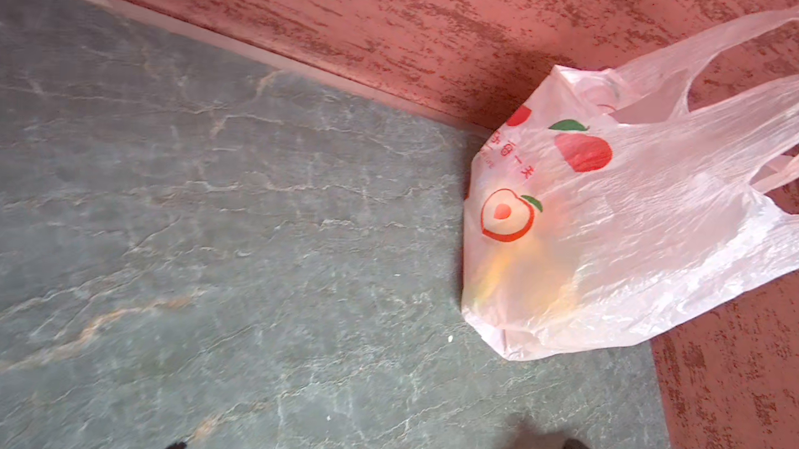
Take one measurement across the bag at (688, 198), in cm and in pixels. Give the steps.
Actual size ≈ 22.1 cm
Opposite edges: (650, 53), (716, 305)
Size in pixels = √((716 - 650)² + (305 - 53)²) = 260 px
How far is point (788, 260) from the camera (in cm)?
29.8
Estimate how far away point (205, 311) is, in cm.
32.5
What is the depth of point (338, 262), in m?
0.40
